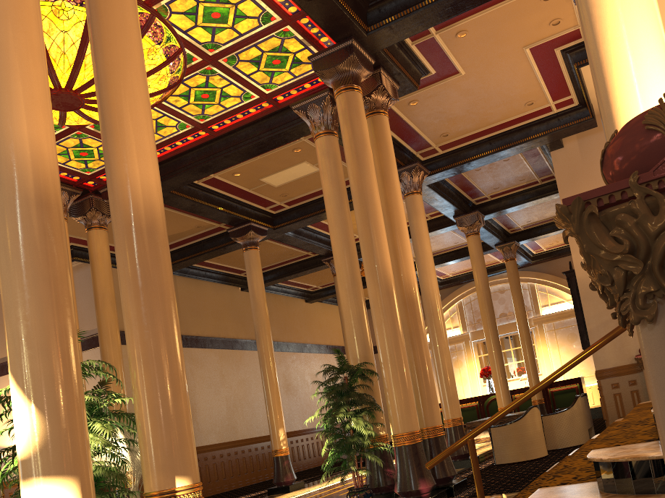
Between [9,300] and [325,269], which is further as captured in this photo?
[325,269]

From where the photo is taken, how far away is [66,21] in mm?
7397

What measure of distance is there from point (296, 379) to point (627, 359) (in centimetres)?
1214

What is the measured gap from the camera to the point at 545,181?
1557 cm

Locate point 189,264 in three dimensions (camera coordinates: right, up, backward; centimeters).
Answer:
(-360, -44, -1651)

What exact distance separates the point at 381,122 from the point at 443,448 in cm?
460

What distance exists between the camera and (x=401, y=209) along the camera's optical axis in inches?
349

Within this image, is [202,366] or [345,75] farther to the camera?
[202,366]

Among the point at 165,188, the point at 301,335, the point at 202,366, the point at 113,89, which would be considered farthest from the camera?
the point at 301,335

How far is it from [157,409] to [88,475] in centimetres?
71

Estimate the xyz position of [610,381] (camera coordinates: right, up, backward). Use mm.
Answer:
(5405, -2515, -11543)

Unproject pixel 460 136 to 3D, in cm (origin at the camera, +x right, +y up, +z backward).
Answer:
(244, 214, -1238)

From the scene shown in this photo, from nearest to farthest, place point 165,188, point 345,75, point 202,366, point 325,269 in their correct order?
point 345,75
point 165,188
point 202,366
point 325,269

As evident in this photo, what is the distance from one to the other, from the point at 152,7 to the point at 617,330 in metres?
6.23

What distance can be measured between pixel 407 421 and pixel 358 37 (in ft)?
15.9

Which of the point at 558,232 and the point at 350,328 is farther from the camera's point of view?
the point at 558,232

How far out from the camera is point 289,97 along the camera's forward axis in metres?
10.1

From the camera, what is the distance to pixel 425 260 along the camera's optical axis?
12.1m

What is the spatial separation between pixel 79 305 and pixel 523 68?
444 inches

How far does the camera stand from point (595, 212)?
111 centimetres

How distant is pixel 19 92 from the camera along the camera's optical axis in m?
3.84

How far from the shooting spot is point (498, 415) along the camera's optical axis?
499cm

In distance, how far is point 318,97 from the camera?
9.54m
